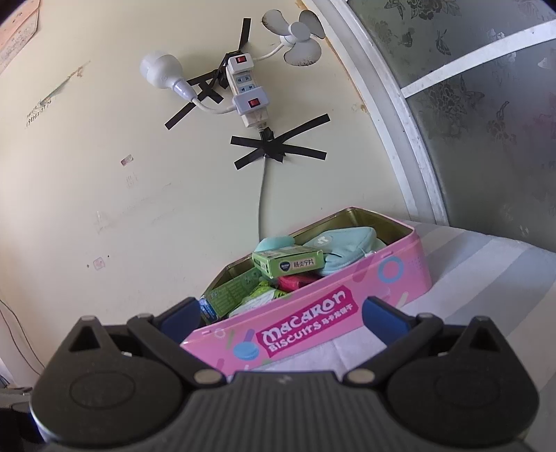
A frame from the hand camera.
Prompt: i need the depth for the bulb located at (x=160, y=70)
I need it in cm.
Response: About 39.8 cm.

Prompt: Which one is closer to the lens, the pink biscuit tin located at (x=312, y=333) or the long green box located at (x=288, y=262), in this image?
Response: The pink biscuit tin.

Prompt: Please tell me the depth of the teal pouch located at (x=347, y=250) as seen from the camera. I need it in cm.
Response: About 33.9 cm.

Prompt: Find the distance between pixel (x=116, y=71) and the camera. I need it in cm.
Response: About 44.0 cm.

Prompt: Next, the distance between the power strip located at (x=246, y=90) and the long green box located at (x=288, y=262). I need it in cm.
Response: About 36.9 cm.

